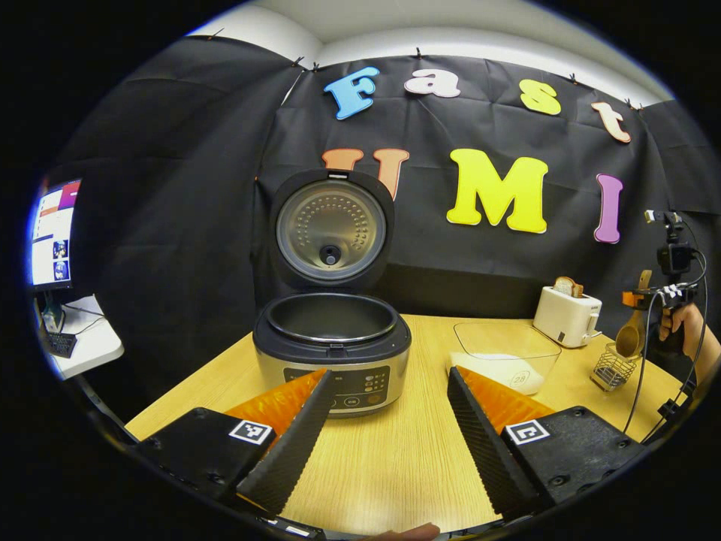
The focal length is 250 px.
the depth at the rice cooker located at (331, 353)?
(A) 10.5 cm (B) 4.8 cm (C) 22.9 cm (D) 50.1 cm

C

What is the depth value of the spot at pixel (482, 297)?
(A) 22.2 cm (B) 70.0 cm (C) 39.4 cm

B

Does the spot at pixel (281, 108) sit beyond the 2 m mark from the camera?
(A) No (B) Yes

A

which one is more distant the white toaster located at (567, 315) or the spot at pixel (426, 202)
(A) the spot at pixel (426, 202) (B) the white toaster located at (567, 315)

A

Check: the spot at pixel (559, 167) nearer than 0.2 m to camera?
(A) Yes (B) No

B

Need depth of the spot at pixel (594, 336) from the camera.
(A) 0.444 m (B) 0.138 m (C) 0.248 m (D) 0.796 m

A

